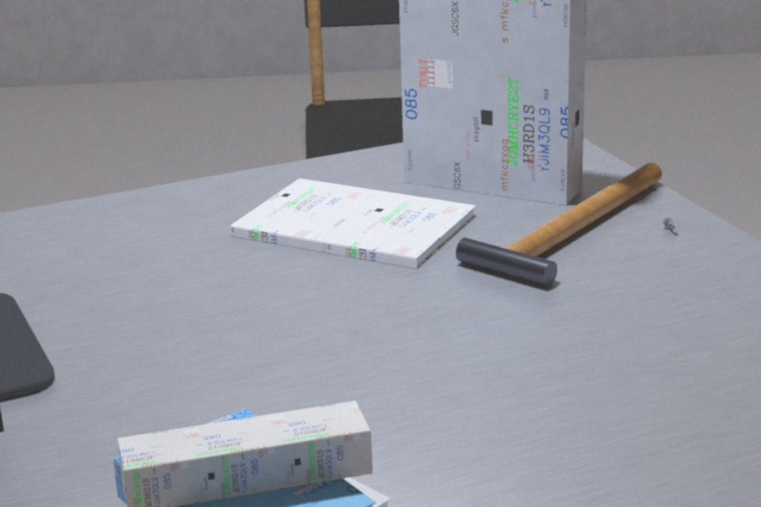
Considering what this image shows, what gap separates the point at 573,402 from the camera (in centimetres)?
130.9

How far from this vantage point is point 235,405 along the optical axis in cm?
132.4

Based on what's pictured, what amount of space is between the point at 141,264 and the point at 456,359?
1.338 feet

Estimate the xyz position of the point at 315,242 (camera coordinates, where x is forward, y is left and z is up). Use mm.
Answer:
(1627, 71, 12)

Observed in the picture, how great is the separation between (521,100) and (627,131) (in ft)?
9.18

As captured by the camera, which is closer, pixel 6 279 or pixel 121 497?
pixel 121 497

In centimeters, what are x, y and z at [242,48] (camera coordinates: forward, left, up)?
(502.5, 46.4, 69.1)

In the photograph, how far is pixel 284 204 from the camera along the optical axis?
172.5 cm

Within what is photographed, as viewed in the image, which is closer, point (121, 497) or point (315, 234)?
point (121, 497)

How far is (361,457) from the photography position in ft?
3.61

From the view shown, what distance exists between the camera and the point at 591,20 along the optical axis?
5046 millimetres

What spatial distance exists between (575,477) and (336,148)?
1883 mm

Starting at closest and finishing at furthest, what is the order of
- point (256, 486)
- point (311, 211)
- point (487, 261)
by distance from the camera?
point (256, 486)
point (487, 261)
point (311, 211)

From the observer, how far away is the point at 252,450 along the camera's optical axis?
1075 mm

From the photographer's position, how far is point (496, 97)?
1713 mm

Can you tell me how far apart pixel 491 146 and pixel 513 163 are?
0.03m

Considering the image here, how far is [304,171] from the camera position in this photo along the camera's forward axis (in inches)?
73.13
